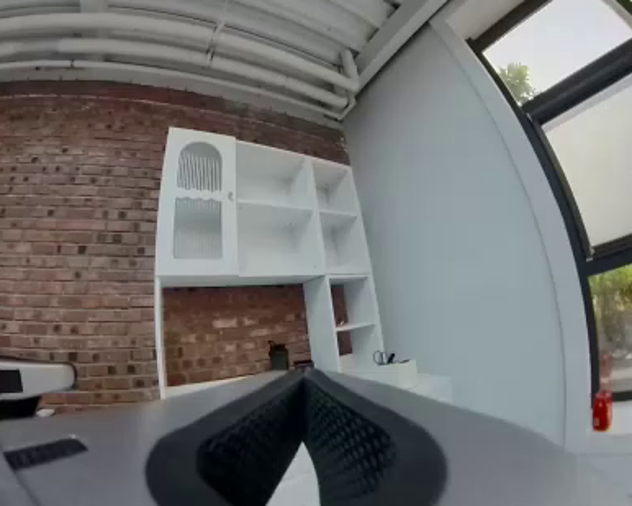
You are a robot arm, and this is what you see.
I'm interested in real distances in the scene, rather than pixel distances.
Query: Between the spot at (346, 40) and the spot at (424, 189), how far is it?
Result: 128.8 cm
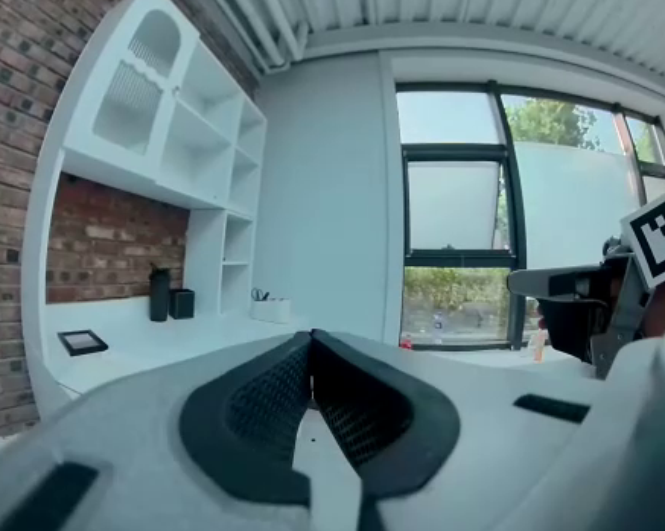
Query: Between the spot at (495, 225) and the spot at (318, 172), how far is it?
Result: 144.0 cm
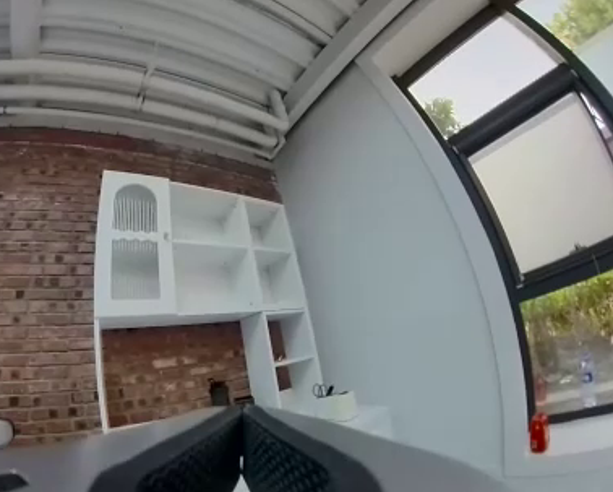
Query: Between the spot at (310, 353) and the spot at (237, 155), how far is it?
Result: 157.1 cm
